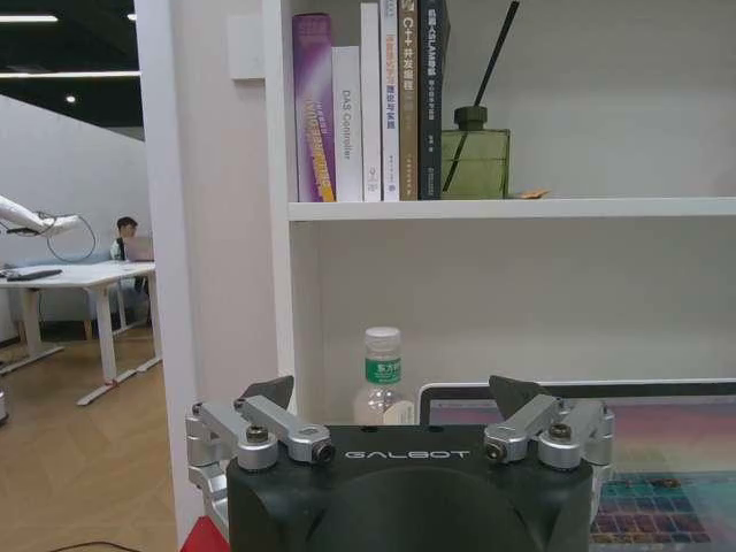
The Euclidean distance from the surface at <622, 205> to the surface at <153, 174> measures 25.2 inches.
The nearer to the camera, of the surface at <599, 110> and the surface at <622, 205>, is the surface at <622, 205>.
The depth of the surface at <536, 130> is 26.5 inches.
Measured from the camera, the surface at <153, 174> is 27.2 inches away.
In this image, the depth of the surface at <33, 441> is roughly 88.0 inches.
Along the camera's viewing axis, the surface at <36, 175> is 164.1 inches out.
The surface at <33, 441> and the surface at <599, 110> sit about 108.8 inches from each other.
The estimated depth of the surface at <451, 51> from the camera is 26.0 inches.
